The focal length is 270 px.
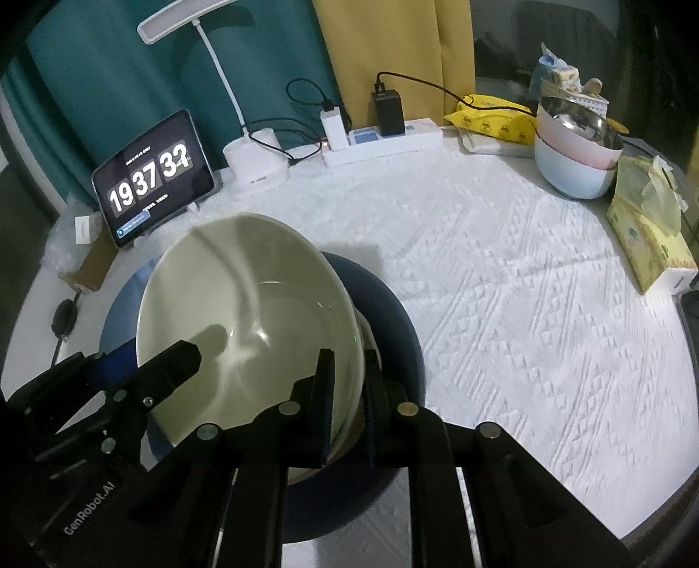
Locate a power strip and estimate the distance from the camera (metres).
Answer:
[380, 140], 0.350 metres

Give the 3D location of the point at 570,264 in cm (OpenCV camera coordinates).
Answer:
(21.7, -2.0, 19.1)

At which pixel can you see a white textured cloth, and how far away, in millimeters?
(502,271), 212 millimeters

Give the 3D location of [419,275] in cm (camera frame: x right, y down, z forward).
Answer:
(6.5, -0.9, 23.2)

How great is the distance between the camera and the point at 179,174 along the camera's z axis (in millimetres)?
374

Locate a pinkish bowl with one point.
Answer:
(354, 432)

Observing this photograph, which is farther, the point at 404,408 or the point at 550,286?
the point at 550,286

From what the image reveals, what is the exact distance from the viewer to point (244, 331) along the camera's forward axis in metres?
0.16

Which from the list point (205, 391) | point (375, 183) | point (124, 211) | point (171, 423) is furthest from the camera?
point (124, 211)

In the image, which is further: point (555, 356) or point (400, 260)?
point (400, 260)

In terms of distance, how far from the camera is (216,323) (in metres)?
0.15

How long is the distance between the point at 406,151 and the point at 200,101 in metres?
0.36

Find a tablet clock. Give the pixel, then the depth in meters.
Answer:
(153, 174), 0.359 meters

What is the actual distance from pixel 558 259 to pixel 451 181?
161mm

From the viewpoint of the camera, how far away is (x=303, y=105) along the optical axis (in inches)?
14.76

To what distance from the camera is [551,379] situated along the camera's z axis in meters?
0.15

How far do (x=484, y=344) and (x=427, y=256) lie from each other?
98mm

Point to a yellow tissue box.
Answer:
(646, 236)

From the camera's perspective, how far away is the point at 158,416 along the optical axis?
96 mm

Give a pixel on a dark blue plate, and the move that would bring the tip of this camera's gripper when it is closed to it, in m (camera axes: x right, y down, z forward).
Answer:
(393, 315), offset (0.021, -0.022, -0.004)

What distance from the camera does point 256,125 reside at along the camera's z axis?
377 millimetres

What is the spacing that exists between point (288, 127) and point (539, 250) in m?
0.42

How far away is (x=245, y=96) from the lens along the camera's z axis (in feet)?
1.09
